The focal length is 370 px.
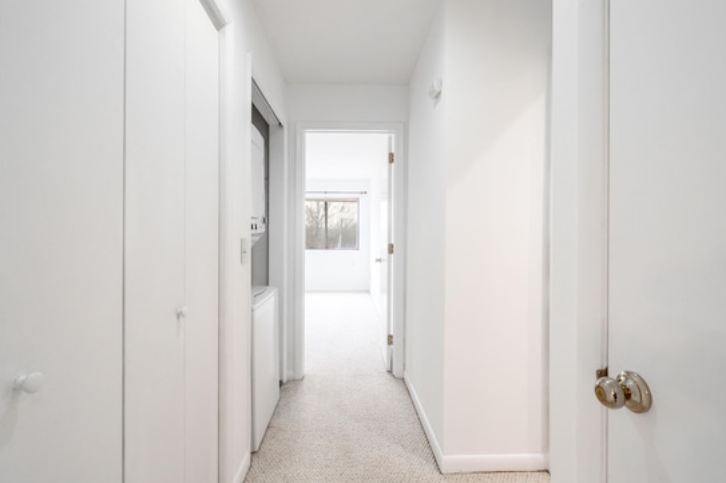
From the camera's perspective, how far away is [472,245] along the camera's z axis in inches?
74.9

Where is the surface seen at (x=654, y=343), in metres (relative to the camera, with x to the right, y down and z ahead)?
(0.50, 0.17, 0.64)

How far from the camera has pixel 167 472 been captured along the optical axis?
3.53ft

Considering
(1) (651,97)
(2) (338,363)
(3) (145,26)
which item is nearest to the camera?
(1) (651,97)

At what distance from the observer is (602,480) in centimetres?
75

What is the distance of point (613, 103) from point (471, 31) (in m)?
1.38

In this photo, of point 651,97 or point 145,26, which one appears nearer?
point 651,97

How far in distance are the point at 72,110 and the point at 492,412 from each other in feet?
6.71

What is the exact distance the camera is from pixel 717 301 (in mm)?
535

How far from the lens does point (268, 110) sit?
2.59 meters

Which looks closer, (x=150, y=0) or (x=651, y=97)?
(x=651, y=97)

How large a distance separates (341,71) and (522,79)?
1459 mm

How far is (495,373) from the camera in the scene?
75.1 inches

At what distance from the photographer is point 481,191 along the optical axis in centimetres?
190

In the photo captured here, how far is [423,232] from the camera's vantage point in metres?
2.48

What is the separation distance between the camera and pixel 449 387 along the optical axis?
191cm

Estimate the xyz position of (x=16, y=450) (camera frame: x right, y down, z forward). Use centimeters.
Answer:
(-53, 32, 56)

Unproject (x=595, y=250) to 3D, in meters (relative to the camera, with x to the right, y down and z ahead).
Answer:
(0.48, 0.02, 0.78)

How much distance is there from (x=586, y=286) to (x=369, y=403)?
223 centimetres

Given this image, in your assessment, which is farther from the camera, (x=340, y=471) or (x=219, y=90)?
(x=340, y=471)

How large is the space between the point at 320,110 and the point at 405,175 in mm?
880

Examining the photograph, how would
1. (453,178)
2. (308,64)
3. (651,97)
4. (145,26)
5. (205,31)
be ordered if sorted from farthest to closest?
1. (308,64)
2. (453,178)
3. (205,31)
4. (145,26)
5. (651,97)

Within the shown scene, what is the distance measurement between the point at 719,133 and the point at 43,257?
3.47ft
